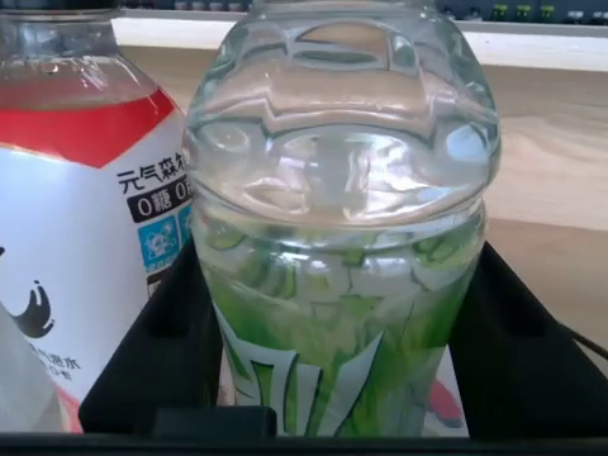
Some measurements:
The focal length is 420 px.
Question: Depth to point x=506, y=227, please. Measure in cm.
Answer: It's about 39.1 cm away.

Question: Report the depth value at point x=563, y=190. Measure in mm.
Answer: It's 382 mm away.

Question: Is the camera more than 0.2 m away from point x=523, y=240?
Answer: yep

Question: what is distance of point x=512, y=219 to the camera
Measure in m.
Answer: The depth is 0.402 m.

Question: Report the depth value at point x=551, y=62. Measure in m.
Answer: The camera is 0.255 m from point x=551, y=62.

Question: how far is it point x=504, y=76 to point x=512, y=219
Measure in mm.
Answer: roughly 135 mm

